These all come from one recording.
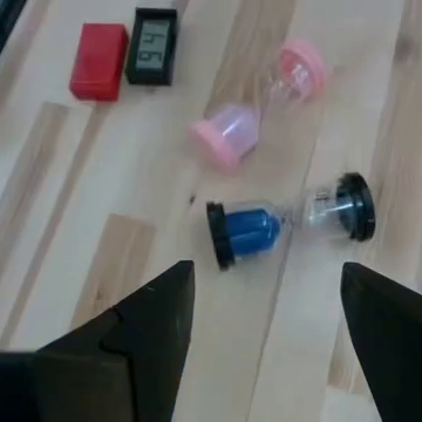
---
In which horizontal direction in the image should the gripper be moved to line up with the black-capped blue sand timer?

right

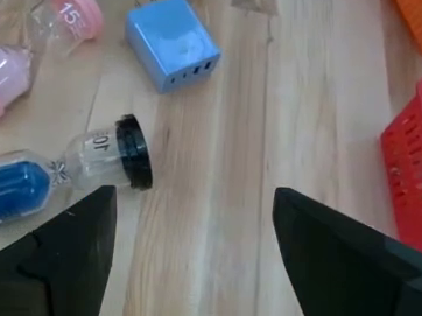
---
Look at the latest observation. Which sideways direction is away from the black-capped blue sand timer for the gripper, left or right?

right

